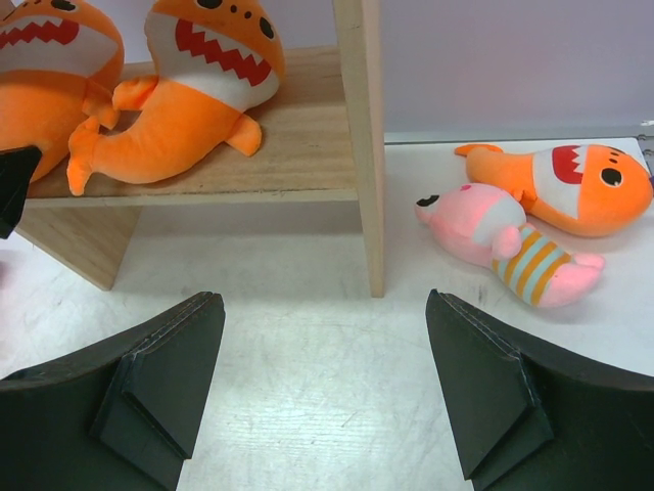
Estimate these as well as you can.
### If a bug swapped left and right in a detector, which object would it wrongly call the left one, the orange fish at x=589, y=189 or the striped doll at x=477, y=222? Return JSON.
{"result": "the orange fish"}

### For a person standing where the camera is and facing the same way, which hand, right or left, is nearer to the striped doll at x=477, y=222? Return JSON.
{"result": "right"}

### Viewed in portrait after a clockwise quarter-turn, does the orange fish at x=589, y=189 lie toward the bottom or top? Return JSON.
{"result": "bottom"}

